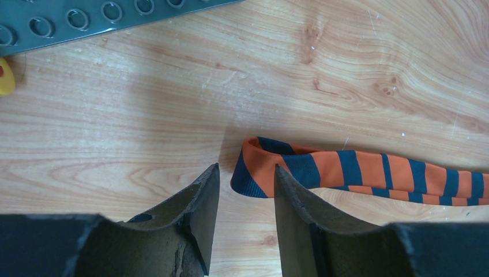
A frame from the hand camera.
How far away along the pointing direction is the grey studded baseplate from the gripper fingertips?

0.035 m

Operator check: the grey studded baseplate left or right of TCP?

Left

